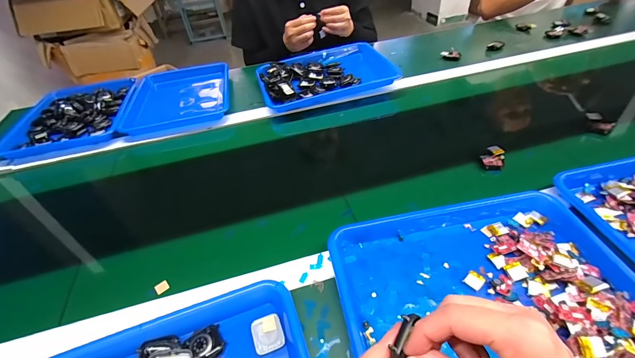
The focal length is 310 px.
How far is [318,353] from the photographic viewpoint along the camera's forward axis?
0.335 meters

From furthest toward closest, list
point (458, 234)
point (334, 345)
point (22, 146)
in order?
point (22, 146) > point (458, 234) > point (334, 345)

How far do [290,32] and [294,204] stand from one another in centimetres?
54.7

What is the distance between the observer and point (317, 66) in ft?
2.633

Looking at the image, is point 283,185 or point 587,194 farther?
point 283,185

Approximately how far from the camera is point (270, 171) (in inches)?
41.55

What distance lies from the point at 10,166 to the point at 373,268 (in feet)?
2.475

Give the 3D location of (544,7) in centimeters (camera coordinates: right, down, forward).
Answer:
(83.0, -62.9, 112.0)

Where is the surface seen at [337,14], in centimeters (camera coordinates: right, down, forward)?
(5.2, -43.4, 80.6)

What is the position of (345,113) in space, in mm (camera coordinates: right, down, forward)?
(63, -148, 694)

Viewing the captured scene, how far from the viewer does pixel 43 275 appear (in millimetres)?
723

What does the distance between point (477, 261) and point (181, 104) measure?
72.2 centimetres

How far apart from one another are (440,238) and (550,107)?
1.021 meters

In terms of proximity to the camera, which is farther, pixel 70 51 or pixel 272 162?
pixel 70 51

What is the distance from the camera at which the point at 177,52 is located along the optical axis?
7.643 feet

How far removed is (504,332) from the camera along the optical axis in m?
0.179

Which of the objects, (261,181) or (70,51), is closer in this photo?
(261,181)

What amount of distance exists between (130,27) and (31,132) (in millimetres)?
1178

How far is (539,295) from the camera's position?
345 mm

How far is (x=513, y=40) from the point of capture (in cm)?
85.1

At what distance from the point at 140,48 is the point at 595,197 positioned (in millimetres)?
1983

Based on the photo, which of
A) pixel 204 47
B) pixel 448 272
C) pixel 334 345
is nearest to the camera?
pixel 334 345

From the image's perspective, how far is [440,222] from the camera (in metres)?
0.442
